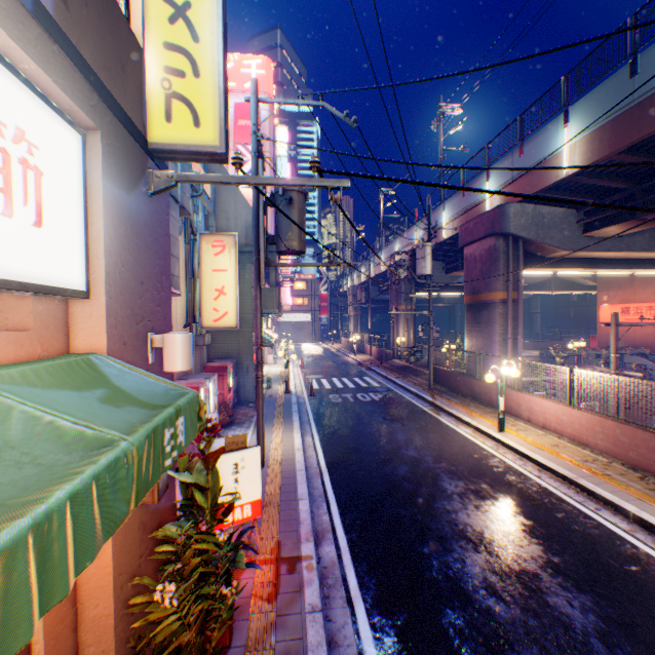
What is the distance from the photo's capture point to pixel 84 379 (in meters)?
2.25

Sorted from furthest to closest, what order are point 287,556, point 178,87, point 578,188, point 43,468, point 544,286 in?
point 544,286
point 578,188
point 287,556
point 178,87
point 43,468

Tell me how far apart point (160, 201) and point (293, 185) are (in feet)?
5.35

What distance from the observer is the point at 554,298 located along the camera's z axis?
6432cm

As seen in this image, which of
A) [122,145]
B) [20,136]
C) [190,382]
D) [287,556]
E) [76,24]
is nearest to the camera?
[20,136]

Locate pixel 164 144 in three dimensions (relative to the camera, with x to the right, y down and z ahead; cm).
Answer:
(-182, -204, 366)

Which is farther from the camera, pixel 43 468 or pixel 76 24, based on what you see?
pixel 76 24

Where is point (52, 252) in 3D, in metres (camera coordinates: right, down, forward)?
(-1.91, -0.52, 2.29)

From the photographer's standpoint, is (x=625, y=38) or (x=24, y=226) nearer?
(x=24, y=226)

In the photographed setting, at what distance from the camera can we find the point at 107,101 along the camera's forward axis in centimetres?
281

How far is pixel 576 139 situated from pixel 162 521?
17.0 meters

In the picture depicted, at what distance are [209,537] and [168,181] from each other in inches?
153

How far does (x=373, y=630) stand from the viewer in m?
4.24

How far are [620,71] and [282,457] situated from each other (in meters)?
16.2

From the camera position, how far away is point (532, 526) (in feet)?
20.8

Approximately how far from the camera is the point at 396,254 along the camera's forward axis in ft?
104

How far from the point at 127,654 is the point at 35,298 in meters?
3.28

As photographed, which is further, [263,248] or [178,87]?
[263,248]

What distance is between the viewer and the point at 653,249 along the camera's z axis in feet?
54.4

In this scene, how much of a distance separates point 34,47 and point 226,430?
36.4ft

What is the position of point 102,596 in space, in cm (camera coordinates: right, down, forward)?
(-191, 228, 278)

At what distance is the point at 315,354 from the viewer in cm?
3887

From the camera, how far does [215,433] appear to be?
4269mm
